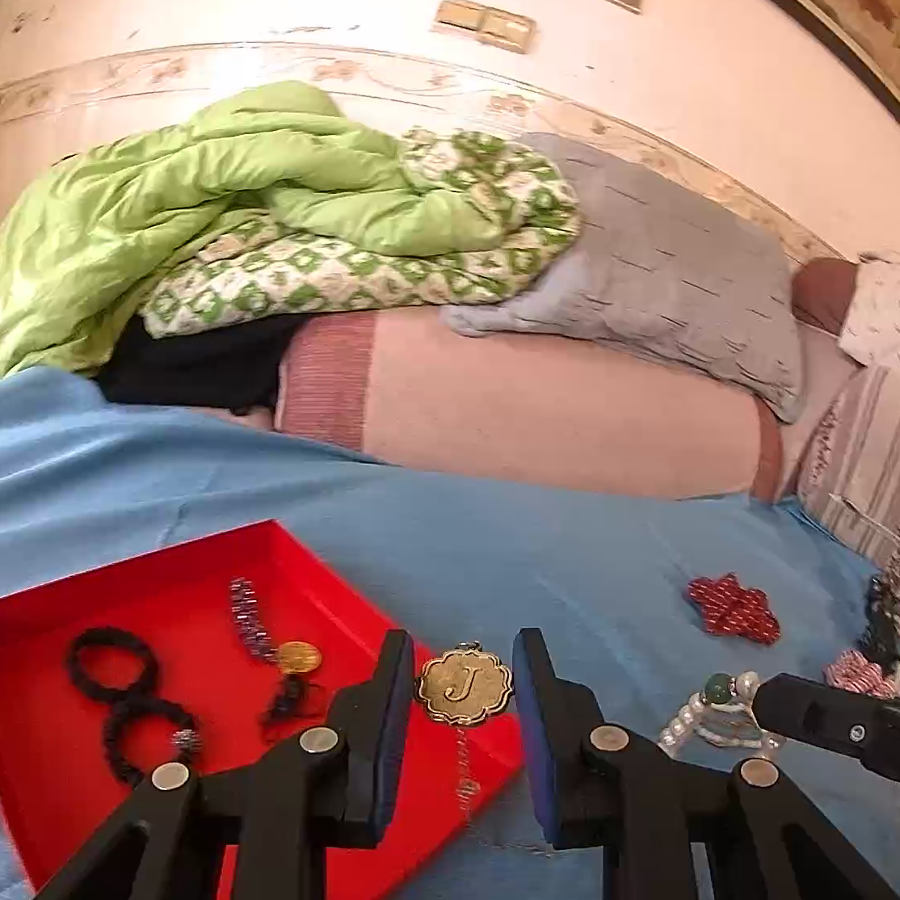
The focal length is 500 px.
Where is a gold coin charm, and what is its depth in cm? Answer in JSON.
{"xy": [466, 684], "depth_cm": 11.1}
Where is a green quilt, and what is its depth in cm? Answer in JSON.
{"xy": [268, 159], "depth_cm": 43.5}
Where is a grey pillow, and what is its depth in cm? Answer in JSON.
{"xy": [663, 276], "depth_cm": 62.2}
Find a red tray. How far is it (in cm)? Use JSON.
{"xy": [300, 586], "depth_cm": 32.9}
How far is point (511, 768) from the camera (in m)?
0.243
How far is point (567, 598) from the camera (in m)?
0.405
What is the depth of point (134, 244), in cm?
40.9
